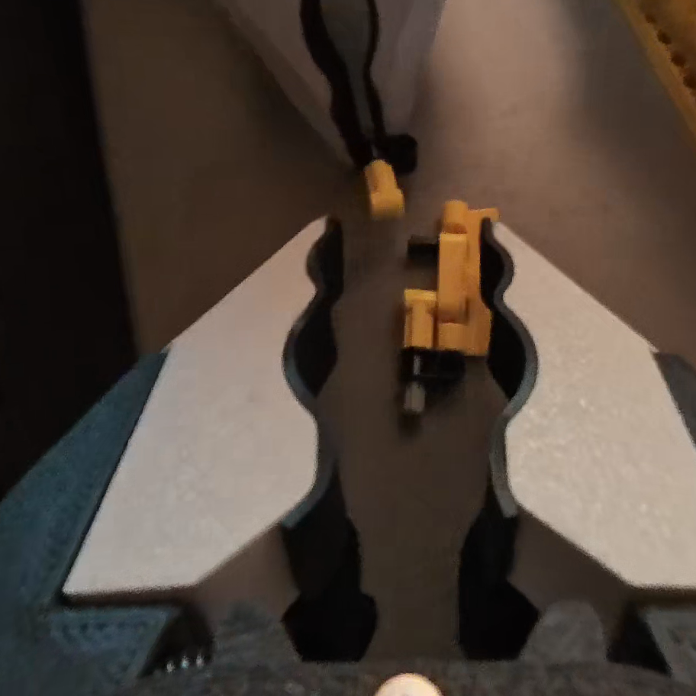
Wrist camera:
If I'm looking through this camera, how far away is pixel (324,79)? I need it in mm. 141 mm.
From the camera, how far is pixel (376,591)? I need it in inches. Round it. 6 in.
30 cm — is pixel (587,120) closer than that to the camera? Yes.
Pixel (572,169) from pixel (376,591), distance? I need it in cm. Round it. 12 cm.
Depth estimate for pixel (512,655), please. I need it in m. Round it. 0.14 m.
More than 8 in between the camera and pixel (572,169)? No.
